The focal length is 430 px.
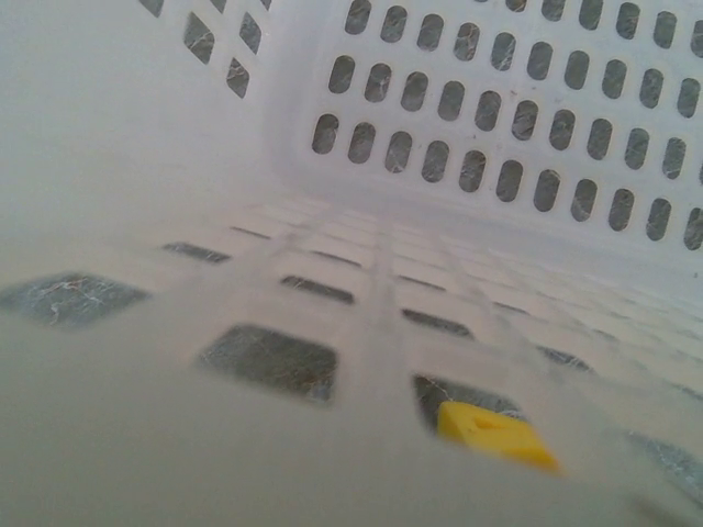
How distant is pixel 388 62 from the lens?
0.18 m

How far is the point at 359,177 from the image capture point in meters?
0.18

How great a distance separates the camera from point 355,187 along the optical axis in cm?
17.9

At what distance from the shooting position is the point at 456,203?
17.8 centimetres

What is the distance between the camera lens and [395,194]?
178 millimetres
